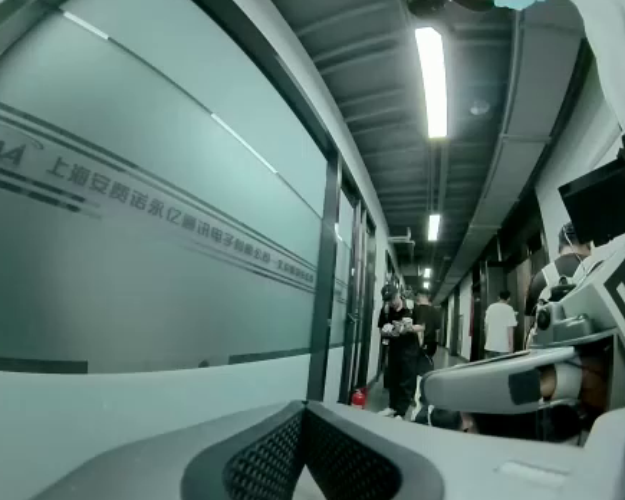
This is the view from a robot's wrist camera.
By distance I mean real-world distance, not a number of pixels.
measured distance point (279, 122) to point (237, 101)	0.37 m
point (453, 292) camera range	4.42 m
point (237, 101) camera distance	1.02 m
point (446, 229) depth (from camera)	4.37 m
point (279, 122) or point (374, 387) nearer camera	point (279, 122)
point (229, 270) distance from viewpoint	0.89 m
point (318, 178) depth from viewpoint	1.78 m
